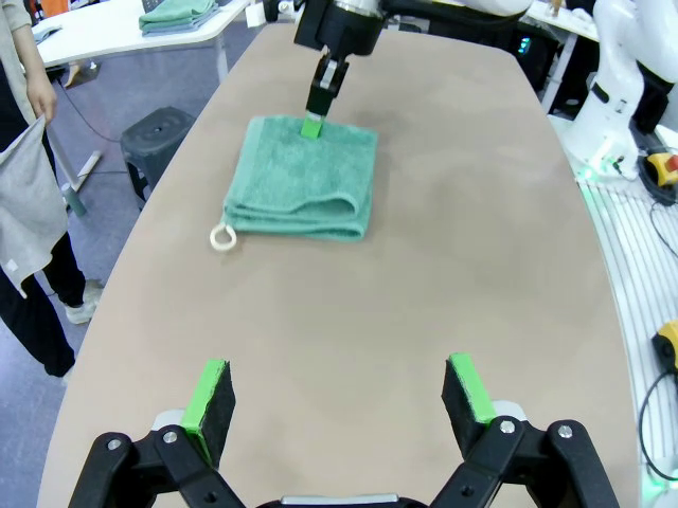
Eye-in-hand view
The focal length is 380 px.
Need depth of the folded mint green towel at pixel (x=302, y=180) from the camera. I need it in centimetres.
42.9 centimeters
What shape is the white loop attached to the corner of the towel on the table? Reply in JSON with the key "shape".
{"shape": "ring"}
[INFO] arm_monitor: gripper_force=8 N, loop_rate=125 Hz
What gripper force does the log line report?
The log line reports a gripper force of 8 N.
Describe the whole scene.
A folded green towel lies on a large beige tabletop, with a robot arm reaching down to it from the top and a black gripper with green pads in the foreground. A person holding a pale cloth stands on the left, near a dark stool and a white table with more folded cloths. On the right there is white robot equipment with cables and yellow control boxes.
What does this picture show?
A robot gripper with green-tipped fingers faces a beige table where another robot arm is touching a folded green towel.
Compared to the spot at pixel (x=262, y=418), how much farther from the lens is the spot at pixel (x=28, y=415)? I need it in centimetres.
69.0 centimeters
